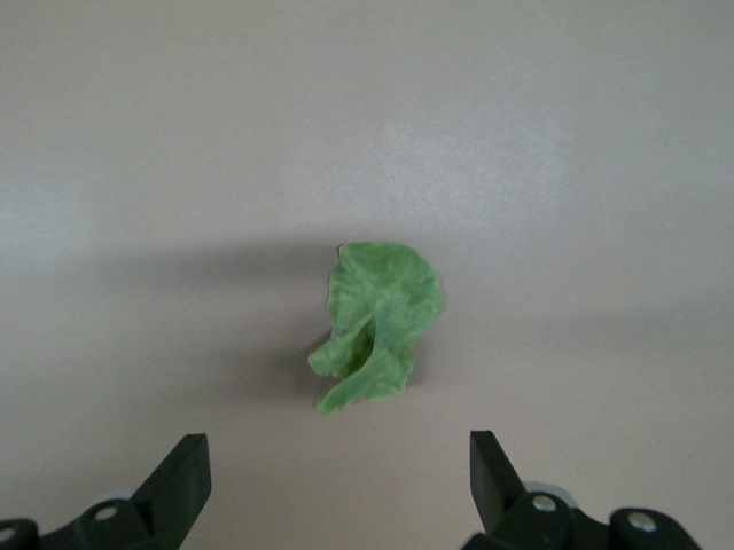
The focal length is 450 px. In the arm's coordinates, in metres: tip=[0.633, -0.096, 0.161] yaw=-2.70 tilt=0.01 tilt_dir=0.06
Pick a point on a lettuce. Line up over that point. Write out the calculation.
Lettuce: at (385, 300)
Where the gripper would land: (354, 337)
Gap right in the image ≈ 0.021 m
Gap up in the image ≈ 0.026 m
Image right, in the arm's axes = (cos(yaw), sin(yaw)) = (cos(-2.70), sin(-2.70)) = (-0.904, -0.427)
Image up, in the arm's axes = (-sin(yaw), cos(yaw)) = (0.427, -0.904)
Move = gap right × image right + gap up × image up = 0.021 × (-0.904, -0.427) + 0.026 × (0.427, -0.904) = (-0.008, -0.032) m
Goal = tip + move = (0.633, -0.096) + (-0.008, -0.032) = (0.625, -0.128) m
Distance to move = √((-0.008)² + (-0.032)²) = 0.033 m
Already lined up (within 0.02 m)? 0.033 ≥ 0.02, so no
